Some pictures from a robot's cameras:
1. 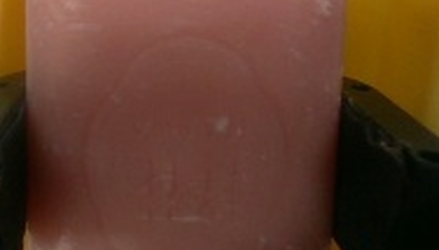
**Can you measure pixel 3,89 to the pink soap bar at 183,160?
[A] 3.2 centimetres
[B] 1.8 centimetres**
A

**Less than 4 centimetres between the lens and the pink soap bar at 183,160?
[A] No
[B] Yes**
A

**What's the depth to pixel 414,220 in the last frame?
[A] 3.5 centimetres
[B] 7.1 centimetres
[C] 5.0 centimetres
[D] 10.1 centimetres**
B

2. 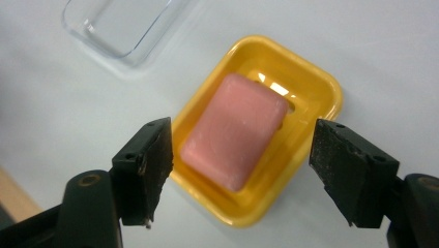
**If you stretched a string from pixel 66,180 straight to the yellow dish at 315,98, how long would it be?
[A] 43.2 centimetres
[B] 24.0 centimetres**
B

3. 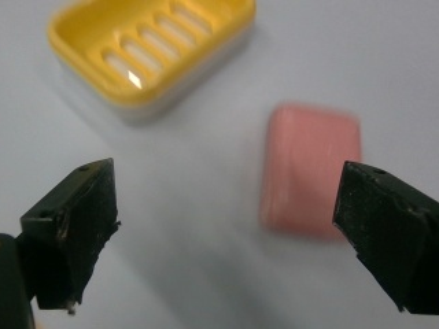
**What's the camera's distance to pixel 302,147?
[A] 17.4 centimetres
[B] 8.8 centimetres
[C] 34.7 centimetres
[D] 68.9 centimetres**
A

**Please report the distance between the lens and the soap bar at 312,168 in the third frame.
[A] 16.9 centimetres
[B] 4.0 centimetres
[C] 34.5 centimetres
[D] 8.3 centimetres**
A

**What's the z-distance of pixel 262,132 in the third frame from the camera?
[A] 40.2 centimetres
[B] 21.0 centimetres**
B

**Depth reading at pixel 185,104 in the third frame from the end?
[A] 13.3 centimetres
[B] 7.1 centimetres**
B

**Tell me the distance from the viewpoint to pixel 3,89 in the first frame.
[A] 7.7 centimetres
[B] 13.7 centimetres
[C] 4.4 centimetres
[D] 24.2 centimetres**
A

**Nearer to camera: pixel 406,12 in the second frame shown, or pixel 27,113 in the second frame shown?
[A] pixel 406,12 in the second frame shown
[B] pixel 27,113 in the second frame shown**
A

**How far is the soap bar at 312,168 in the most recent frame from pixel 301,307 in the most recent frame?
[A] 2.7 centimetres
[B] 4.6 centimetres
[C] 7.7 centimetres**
C

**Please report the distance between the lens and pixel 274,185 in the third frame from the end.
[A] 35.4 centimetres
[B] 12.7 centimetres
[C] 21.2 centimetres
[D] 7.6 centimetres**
D

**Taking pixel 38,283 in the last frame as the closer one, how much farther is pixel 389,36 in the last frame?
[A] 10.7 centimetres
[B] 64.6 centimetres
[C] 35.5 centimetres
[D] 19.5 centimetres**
D

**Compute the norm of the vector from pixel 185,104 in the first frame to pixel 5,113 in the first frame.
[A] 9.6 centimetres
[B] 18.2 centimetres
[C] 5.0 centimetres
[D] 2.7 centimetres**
D

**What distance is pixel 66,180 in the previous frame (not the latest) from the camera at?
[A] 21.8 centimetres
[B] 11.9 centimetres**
A

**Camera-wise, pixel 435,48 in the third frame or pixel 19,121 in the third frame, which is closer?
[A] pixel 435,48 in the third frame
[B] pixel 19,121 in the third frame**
B

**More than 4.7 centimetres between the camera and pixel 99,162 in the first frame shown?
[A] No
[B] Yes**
B

